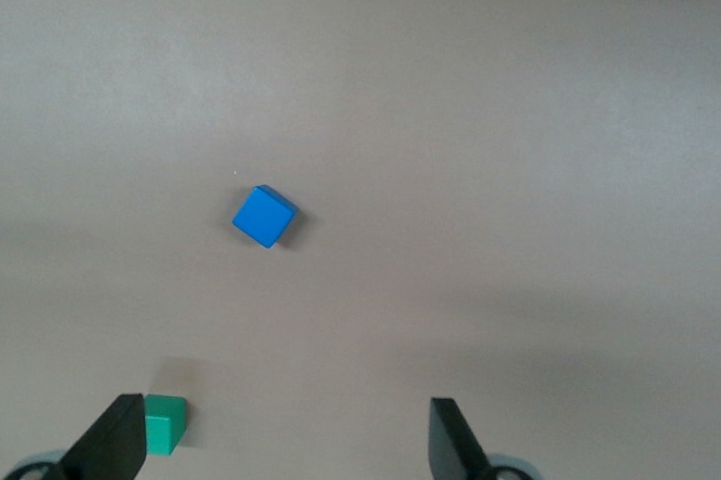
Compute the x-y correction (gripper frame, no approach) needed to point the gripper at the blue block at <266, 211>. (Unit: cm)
4.7 left / 4.1 up

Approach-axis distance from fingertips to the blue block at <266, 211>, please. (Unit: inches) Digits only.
14.1

